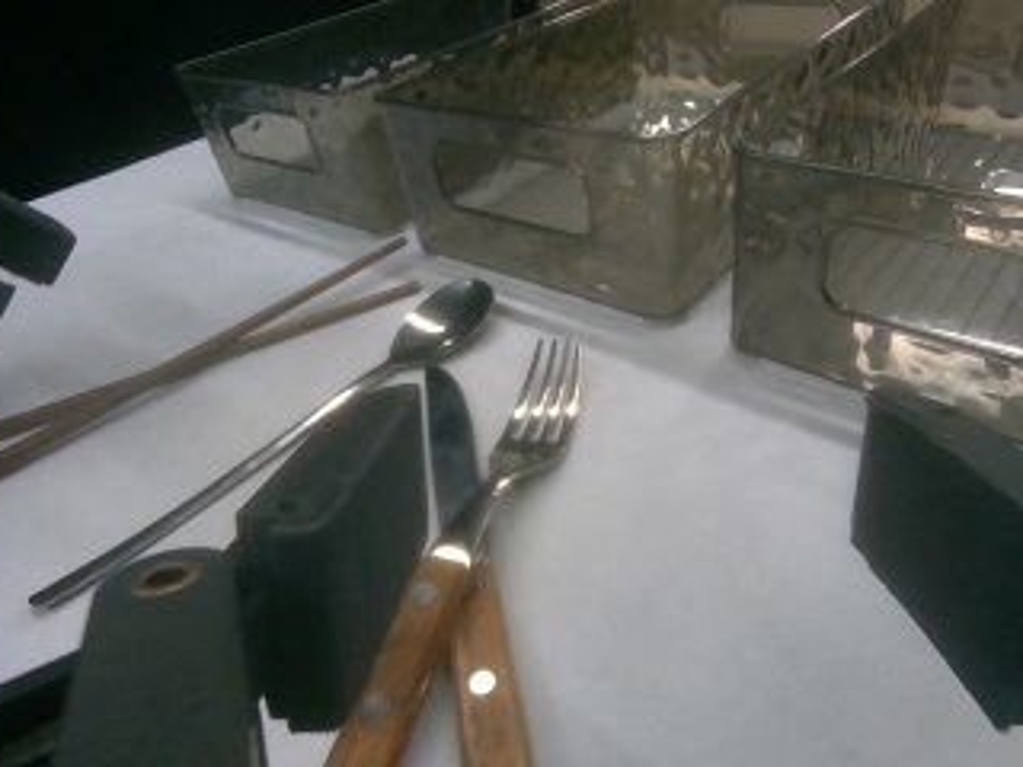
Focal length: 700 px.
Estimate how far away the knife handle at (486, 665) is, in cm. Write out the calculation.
True size: about 1.3 cm
Edge pixels: (455, 669), (513, 663)
Size in the image = sqrt((513 - 455)^2 + (669 - 663)^2) = 58 px
Distance from the camera = focal length * true size / size in the image = 700 * 1.3 / 58 = 15.7 cm
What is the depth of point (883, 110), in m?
0.320
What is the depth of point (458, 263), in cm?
33.8
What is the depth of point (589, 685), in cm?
16.7
